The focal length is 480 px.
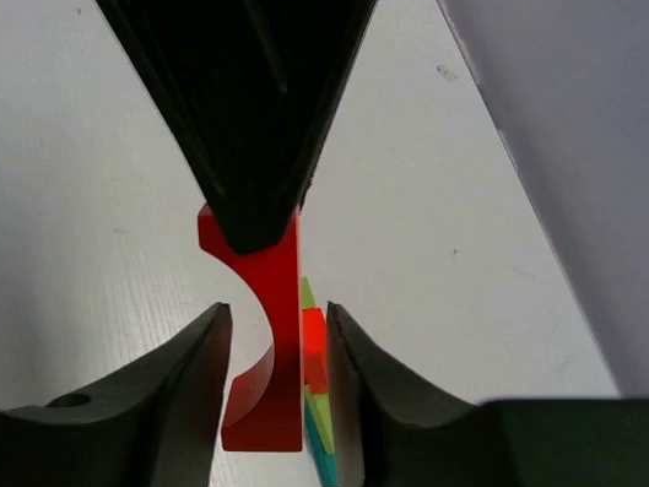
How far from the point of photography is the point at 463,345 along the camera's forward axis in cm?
45.4

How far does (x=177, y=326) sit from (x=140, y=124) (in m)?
0.167

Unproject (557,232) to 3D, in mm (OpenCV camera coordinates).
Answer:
(291, -13, 617)

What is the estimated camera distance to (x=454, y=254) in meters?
0.499

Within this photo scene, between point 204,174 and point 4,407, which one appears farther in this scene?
point 4,407

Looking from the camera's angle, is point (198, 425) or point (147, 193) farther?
point (147, 193)

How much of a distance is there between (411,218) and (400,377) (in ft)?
1.339

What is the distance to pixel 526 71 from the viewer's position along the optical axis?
2.109 ft

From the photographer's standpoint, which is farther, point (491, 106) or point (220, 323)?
point (491, 106)

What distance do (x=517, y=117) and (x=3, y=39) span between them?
1.926ft

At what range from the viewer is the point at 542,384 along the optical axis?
0.487m

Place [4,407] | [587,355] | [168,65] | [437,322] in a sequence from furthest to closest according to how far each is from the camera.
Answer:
[587,355], [437,322], [4,407], [168,65]

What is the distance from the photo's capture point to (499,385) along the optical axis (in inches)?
17.95

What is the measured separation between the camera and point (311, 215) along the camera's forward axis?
426 mm

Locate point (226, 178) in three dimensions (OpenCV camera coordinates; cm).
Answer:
(-2.1, -1.4, 10.3)

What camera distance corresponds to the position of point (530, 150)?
2.131ft

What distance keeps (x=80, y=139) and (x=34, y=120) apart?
32mm

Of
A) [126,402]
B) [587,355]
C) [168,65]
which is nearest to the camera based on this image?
[126,402]

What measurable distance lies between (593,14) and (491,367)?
1.375ft

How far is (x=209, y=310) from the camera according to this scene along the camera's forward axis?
138 mm

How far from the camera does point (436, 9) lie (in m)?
0.688

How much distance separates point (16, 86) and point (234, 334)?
9.46 inches

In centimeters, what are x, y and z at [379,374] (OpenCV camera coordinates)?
(1.0, 2.5, 9.0)
